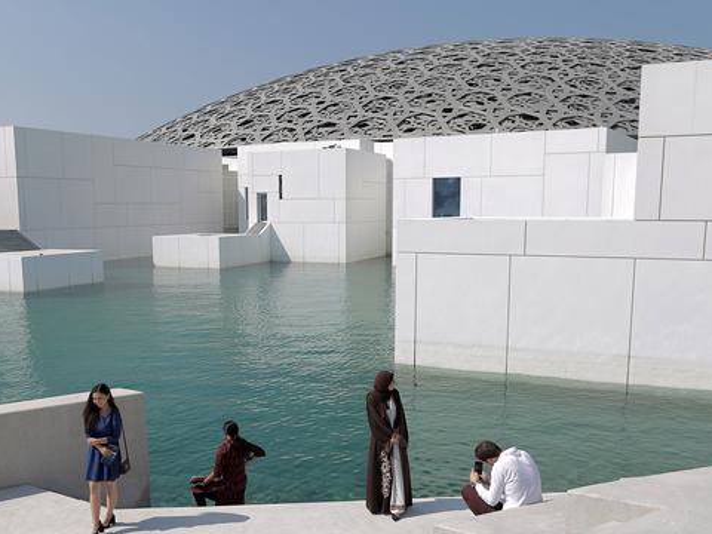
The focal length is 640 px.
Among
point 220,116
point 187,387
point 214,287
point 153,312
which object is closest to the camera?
point 187,387

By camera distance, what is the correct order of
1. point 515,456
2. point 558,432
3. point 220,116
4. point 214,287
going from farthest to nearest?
point 220,116, point 214,287, point 558,432, point 515,456

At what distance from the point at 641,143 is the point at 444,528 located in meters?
7.70

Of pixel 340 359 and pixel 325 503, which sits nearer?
pixel 325 503

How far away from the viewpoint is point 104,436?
201 inches

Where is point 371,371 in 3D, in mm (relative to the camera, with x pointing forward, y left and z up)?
(10733, -255, -1742)

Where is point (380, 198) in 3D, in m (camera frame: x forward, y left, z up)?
(31.08, -1.17, 3.32)

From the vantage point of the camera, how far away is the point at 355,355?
11.8 m

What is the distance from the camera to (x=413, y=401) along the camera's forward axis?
9.40 meters

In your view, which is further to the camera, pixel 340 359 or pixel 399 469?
pixel 340 359

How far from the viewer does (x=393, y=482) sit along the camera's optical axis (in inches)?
207

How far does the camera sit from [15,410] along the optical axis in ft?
18.7

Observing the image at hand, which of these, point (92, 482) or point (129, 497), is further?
point (129, 497)

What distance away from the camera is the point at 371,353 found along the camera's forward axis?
39.0 feet

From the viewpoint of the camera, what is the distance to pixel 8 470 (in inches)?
223

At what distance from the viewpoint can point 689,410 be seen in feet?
29.8

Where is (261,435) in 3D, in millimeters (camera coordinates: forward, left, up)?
(7800, 1151, -2054)

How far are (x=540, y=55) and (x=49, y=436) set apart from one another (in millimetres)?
57437

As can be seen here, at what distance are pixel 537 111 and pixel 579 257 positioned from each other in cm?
3604

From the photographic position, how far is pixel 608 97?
4735 centimetres

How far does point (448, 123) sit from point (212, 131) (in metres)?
18.3

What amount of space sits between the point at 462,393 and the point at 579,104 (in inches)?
1603

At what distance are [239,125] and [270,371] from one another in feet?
134
